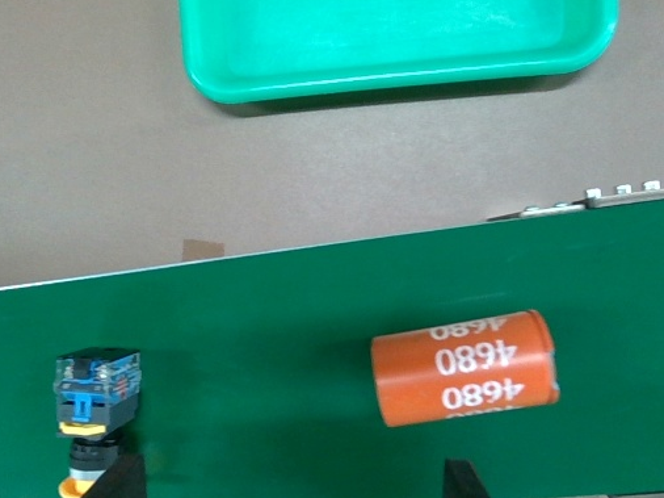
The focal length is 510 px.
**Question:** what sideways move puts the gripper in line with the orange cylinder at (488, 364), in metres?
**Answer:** Right by 0.080 metres

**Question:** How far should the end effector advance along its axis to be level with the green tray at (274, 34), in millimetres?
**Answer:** 187 millimetres

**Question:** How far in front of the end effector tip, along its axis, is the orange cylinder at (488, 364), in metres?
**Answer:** 0.060 metres

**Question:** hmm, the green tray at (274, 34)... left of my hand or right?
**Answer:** Left

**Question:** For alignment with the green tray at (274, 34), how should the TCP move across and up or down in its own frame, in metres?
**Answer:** Left by 0.025 metres, up by 0.202 metres

